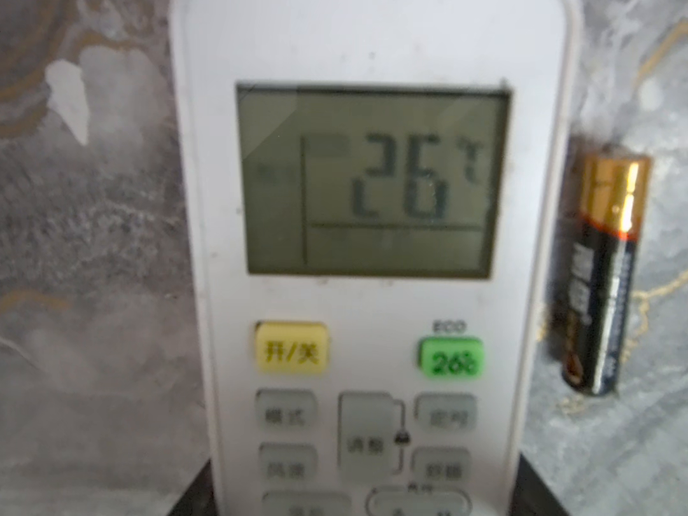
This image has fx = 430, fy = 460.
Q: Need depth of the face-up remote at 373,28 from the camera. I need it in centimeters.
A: 5.4 centimetres.
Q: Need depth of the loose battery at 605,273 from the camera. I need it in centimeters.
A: 7.4 centimetres.
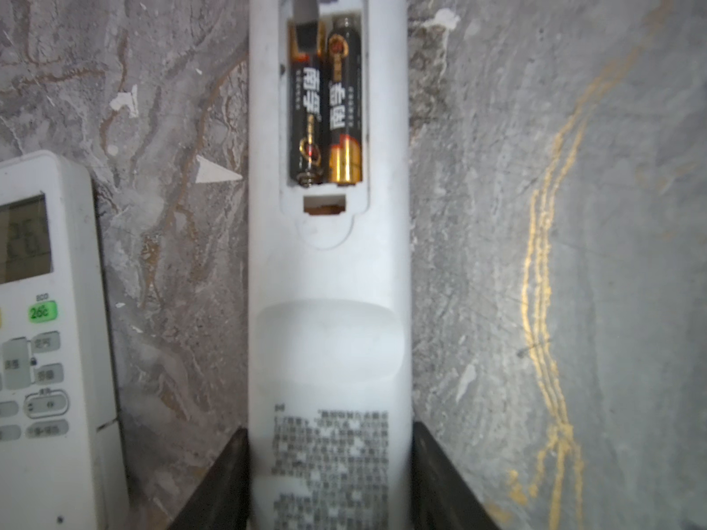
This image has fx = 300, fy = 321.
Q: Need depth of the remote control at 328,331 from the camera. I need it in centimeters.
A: 8.1 centimetres.
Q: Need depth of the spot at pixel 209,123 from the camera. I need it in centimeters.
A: 11.0 centimetres.
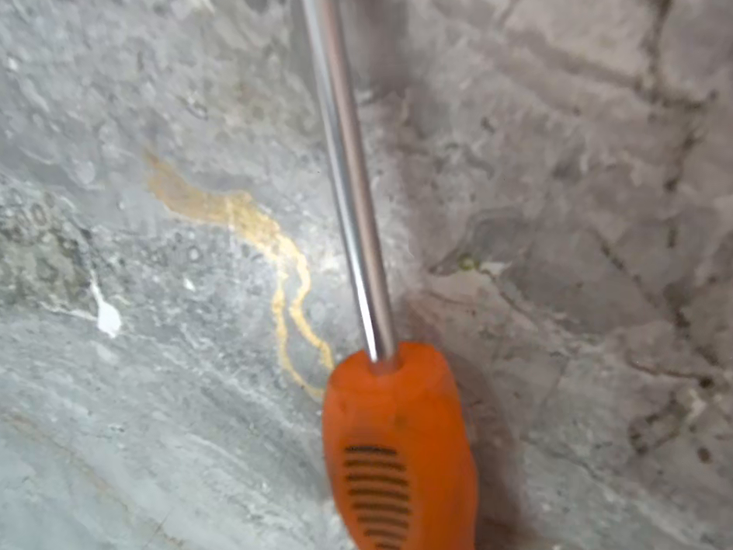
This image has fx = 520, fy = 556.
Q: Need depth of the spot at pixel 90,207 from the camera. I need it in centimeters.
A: 10.4 centimetres.
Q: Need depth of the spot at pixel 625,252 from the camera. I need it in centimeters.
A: 6.6 centimetres.
